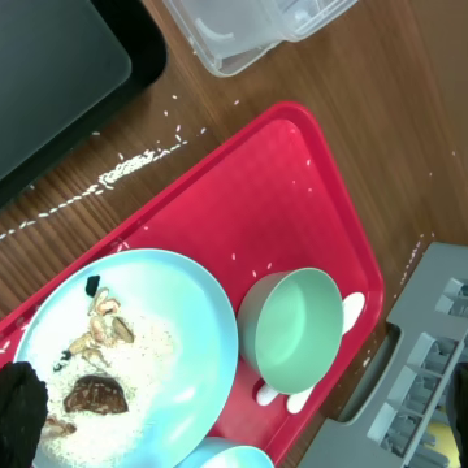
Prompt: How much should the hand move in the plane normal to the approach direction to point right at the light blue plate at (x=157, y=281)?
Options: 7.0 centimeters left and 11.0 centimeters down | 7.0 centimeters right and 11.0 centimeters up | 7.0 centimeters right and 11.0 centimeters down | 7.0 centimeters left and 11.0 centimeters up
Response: 7.0 centimeters left and 11.0 centimeters down

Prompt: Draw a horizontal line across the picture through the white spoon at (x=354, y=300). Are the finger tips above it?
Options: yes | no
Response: no

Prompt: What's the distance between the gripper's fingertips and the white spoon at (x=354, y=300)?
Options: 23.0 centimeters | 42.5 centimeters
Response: 42.5 centimeters

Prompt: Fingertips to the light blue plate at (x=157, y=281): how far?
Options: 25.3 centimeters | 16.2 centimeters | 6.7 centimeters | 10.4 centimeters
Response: 25.3 centimeters

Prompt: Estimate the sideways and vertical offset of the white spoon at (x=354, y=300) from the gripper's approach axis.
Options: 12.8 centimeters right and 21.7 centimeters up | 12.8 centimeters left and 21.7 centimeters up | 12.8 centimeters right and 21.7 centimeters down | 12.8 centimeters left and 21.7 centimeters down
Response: 12.8 centimeters right and 21.7 centimeters down

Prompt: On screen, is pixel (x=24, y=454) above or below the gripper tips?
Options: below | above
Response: below

